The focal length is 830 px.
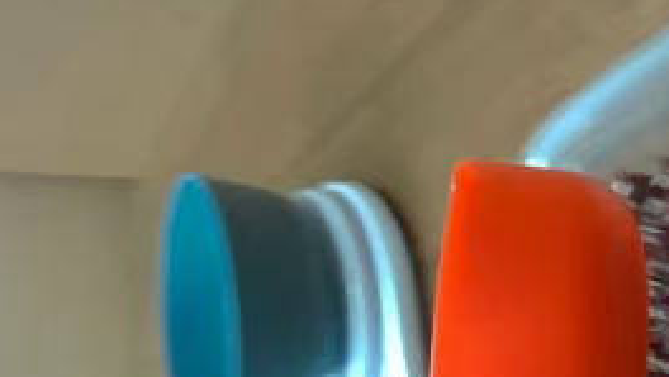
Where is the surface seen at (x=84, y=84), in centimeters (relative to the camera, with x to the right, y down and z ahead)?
(-24.9, -10.2, 88.7)

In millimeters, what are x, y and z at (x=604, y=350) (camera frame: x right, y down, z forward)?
(38, 22, 109)

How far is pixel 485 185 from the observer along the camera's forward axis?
121 mm

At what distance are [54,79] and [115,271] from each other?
422 mm

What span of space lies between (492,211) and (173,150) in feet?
2.932

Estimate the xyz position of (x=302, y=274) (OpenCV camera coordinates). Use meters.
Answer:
(-0.014, 0.043, 0.404)

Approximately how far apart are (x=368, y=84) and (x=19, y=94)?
0.533m

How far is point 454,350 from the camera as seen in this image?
110 millimetres

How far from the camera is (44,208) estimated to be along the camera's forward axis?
3.962 feet

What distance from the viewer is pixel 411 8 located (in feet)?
1.463

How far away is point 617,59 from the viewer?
296 mm

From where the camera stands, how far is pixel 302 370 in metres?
0.397

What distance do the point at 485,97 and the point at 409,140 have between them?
0.251 ft

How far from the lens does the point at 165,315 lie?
0.526 m

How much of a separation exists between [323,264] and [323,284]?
1.1cm

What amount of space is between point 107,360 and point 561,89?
1.001m

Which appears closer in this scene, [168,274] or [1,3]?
[168,274]

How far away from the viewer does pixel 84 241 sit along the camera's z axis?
1.219 metres

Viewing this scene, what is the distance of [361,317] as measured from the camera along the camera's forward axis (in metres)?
0.412
